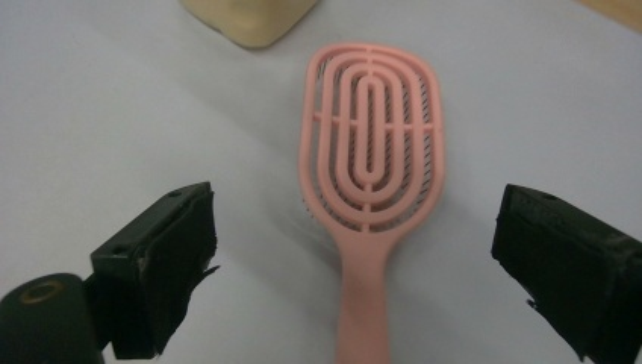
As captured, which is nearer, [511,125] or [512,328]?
[512,328]

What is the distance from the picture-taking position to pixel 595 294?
0.207 ft

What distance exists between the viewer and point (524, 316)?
0.579ft

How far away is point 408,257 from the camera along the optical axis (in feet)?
0.598

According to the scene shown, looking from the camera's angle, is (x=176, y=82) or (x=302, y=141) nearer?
(x=302, y=141)

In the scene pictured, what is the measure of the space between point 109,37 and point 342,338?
230 millimetres

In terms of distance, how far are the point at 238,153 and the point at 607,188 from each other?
0.229 m

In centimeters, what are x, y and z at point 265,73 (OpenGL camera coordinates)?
(-3.5, 7.0, -21.3)

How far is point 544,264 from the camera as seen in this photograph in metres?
0.075

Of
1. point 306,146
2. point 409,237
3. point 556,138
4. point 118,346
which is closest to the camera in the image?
point 118,346

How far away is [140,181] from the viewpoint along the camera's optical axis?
0.606 ft

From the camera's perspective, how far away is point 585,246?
6.5cm

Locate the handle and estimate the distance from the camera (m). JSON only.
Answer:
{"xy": [364, 302], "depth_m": 0.150}

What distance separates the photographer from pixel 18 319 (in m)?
0.053

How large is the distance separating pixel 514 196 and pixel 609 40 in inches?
10.09

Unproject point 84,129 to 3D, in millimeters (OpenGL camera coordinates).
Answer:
(-139, 30, -192)

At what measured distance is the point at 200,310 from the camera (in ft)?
0.545

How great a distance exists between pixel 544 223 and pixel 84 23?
0.274 metres
